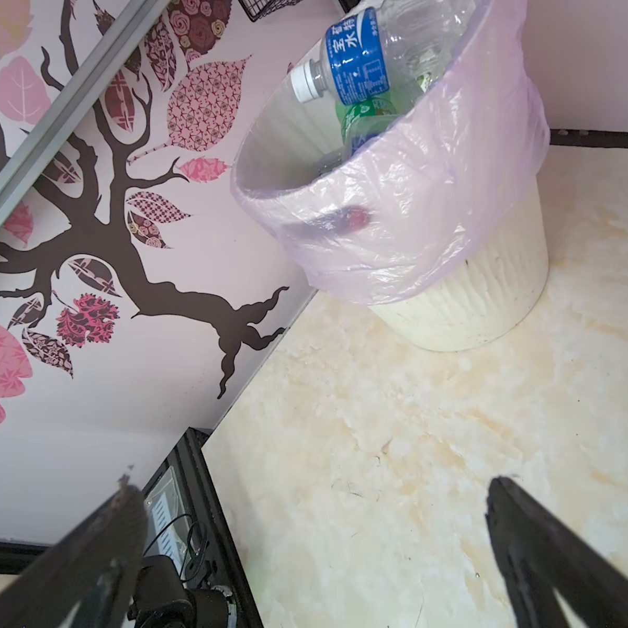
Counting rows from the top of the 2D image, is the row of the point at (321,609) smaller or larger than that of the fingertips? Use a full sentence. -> The row number is larger for the point at (321,609).
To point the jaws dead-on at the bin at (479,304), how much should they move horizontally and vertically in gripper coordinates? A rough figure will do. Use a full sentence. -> In the gripper frame, pointing the fingers straight at the bin at (479,304) calls for a shift of 17 cm right and 8 cm down.
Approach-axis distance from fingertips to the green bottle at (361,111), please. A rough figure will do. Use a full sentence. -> Looking down the gripper's axis, the fingertips are behind the green bottle at (361,111) by 34 cm.
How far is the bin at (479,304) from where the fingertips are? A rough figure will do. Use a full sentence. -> The bin at (479,304) sits 32 cm from the gripper's fingertips.
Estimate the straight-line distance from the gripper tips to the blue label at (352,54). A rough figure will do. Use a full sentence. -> The straight-line distance between the gripper tips and the blue label at (352,54) is 36 cm.
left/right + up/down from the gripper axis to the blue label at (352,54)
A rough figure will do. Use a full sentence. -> The in-plane displacement from the gripper axis to the blue label at (352,54) amounts to 4 cm right and 13 cm up.
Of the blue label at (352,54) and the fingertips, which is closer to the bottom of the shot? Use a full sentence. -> The fingertips are nearer the bottom of the shot than the blue label at (352,54).
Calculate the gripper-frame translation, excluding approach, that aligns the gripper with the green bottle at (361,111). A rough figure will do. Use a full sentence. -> Centering the claw on the green bottle at (361,111) means moving it 5 cm right and 8 cm up.
